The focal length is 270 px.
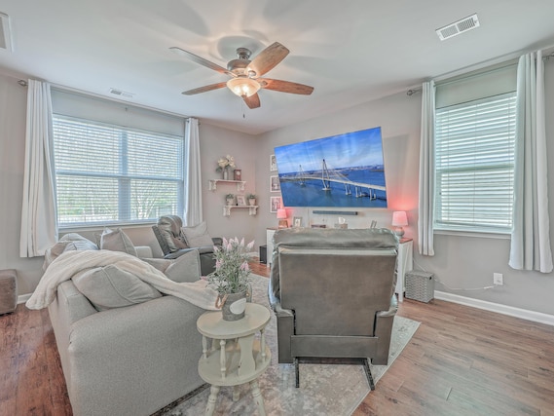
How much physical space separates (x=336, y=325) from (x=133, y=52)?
3092 millimetres

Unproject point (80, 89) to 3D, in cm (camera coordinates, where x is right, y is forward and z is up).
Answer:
(-259, 368, 157)

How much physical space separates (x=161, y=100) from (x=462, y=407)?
466 cm

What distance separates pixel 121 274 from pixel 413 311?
2867 mm

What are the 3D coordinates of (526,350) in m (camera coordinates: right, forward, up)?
(2.04, 2.12, -1.16)

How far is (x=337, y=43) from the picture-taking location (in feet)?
8.19

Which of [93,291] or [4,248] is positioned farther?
[4,248]

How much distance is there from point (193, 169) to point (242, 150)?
1336 millimetres

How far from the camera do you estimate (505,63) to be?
2754 millimetres

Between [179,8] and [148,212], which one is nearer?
[179,8]

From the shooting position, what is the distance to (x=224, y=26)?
2.30m

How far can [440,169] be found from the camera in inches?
129

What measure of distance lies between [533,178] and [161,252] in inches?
188

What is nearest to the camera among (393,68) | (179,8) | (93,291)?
(93,291)

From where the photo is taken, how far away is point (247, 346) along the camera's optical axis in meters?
1.45

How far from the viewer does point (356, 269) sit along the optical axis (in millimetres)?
1637

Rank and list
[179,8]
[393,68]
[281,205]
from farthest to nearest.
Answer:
[281,205]
[393,68]
[179,8]

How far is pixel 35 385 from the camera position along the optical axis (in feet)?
6.08

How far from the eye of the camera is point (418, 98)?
135 inches

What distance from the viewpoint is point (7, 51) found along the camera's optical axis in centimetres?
278

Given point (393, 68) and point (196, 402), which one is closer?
point (196, 402)

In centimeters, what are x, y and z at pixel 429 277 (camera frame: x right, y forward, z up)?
(182, 313, -82)

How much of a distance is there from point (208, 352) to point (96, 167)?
3562 millimetres
